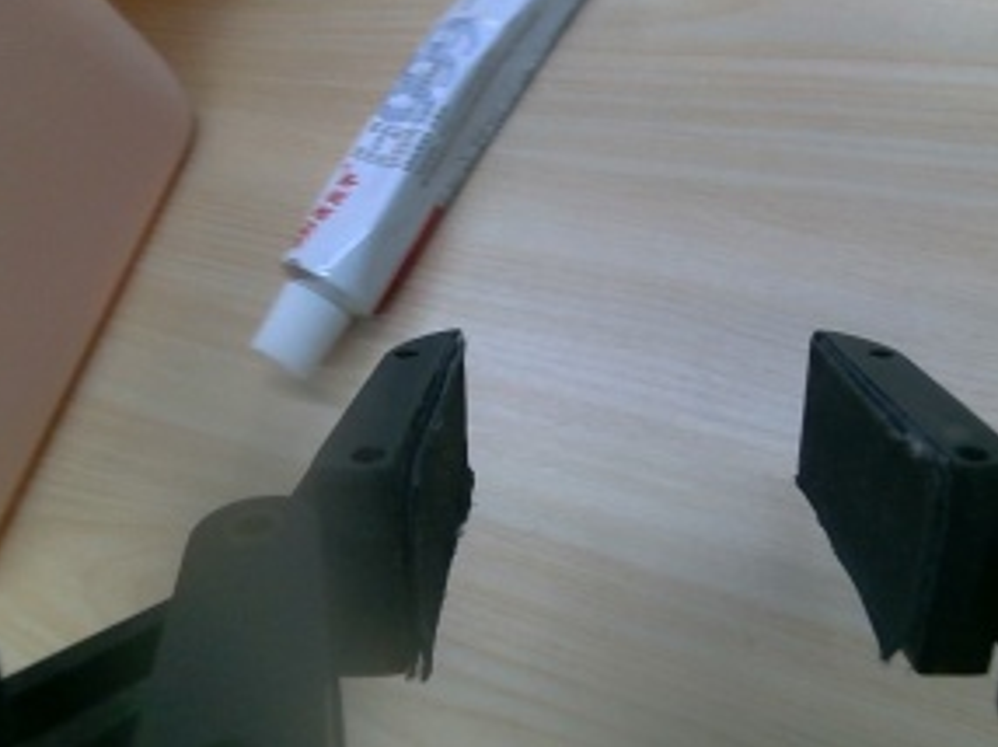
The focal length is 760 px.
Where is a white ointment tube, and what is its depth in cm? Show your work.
Pixel: (434, 116)
Opposite edges: (382, 104), (473, 162)
Size in the image = √((473 − 382)² + (162 − 104)²) = 108 px
Actual size ≈ 2.4 cm
Distance from the camera = focal length × actual size ÷ size in the image = 760 × 2.4 ÷ 108 = 16.9 cm
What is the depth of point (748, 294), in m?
0.15
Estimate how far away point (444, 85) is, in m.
0.17
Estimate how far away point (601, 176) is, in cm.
17.2
